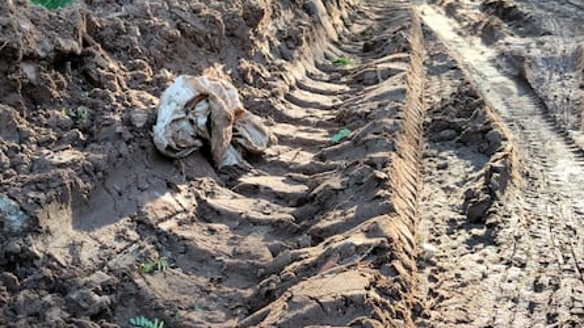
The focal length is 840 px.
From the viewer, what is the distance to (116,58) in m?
6.12

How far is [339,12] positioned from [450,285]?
7786mm

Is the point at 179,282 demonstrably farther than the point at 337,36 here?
No

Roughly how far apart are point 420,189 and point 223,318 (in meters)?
2.06

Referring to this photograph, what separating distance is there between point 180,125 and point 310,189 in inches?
38.4

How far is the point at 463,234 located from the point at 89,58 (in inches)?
108

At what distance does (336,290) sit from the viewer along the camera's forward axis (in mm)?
3995

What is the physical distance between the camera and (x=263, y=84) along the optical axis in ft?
25.0

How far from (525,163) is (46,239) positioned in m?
3.59

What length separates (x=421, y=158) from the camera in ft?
21.3

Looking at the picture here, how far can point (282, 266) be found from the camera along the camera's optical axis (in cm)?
467

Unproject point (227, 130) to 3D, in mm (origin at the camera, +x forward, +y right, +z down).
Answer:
(5879, -444, -233)

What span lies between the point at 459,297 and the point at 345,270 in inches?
26.3

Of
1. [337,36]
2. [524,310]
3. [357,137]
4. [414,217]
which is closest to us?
[524,310]

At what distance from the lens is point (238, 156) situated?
6002 millimetres

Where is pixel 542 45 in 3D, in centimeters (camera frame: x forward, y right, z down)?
(957, 290, -138)

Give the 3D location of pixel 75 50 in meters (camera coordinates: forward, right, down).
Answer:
(5.64, -1.43, -0.75)

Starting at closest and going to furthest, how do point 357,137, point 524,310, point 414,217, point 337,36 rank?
point 524,310 → point 414,217 → point 357,137 → point 337,36

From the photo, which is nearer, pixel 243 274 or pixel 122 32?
pixel 243 274

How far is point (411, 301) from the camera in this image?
4.26m

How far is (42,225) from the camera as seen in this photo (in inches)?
171

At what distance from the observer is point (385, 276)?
13.9ft
